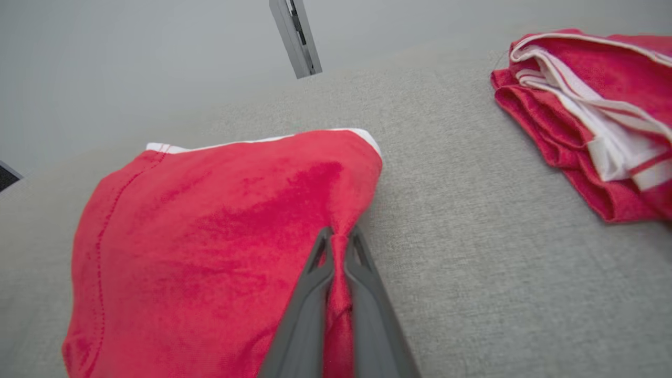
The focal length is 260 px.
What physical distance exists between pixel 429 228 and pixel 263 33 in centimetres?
62.4

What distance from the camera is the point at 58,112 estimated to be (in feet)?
2.181

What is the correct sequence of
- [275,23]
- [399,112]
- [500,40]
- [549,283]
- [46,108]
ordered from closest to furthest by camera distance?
[549,283], [399,112], [500,40], [275,23], [46,108]

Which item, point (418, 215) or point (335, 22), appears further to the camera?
point (335, 22)

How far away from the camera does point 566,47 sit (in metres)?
0.166

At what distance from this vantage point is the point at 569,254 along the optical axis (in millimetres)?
115

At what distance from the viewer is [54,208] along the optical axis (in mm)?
279

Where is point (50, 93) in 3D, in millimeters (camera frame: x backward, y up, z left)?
(-630, 291, 730)

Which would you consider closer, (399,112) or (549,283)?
(549,283)

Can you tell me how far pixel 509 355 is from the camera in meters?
0.098

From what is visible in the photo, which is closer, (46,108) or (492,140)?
(492,140)

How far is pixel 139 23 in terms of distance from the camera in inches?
21.38

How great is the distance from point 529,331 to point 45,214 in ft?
1.436

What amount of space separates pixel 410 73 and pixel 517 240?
0.208 m

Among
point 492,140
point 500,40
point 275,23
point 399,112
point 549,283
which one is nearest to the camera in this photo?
point 549,283

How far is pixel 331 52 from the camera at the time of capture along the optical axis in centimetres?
61.3

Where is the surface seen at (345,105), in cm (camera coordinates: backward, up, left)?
(-25.1, 9.9, -0.9)

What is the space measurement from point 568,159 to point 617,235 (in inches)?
1.77

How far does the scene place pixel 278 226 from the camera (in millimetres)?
113

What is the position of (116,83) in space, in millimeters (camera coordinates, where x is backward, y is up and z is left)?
(-625, 307, 543)

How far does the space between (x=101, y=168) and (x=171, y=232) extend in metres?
0.309

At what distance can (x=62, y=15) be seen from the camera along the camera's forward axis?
0.518 meters

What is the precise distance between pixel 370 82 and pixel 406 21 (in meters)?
0.415
